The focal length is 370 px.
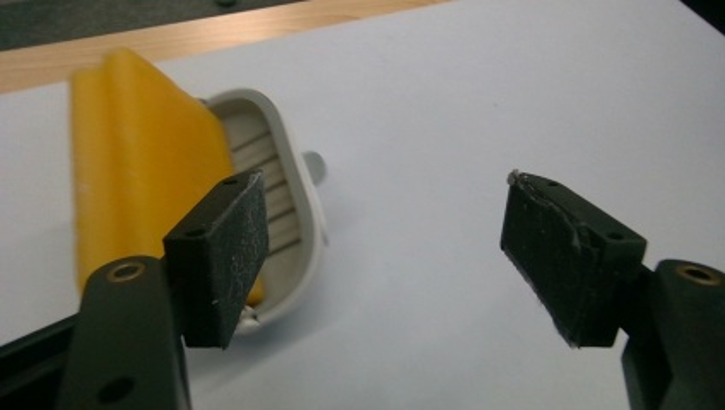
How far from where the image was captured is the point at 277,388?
18.6cm

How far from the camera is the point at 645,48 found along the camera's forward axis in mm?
394

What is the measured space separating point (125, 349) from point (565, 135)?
340 millimetres

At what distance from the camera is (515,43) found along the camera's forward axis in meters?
0.370

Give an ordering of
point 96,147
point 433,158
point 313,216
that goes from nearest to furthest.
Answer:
point 96,147 < point 313,216 < point 433,158

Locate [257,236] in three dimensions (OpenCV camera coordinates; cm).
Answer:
(-2.8, 0.9, 10.0)

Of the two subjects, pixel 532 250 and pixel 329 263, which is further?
pixel 329 263

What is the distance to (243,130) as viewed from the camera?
0.698 ft

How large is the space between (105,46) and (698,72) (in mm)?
567

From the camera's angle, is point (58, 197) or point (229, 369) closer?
point (229, 369)

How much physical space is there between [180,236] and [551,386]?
0.226m

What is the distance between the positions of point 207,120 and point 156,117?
4.3 cm

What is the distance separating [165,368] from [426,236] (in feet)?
0.677

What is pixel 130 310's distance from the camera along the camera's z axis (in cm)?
6.2

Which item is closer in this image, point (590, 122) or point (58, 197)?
point (58, 197)

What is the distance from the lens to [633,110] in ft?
1.118

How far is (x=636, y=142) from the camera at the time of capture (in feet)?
1.053

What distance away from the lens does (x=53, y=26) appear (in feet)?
3.386

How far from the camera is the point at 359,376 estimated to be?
19.6 cm

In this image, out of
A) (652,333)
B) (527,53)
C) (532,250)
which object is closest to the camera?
(652,333)

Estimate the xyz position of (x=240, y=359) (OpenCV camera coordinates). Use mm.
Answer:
(-62, 80, 189)

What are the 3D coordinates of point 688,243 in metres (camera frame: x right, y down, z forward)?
(0.249, 0.030, 0.279)

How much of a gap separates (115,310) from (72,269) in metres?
0.173
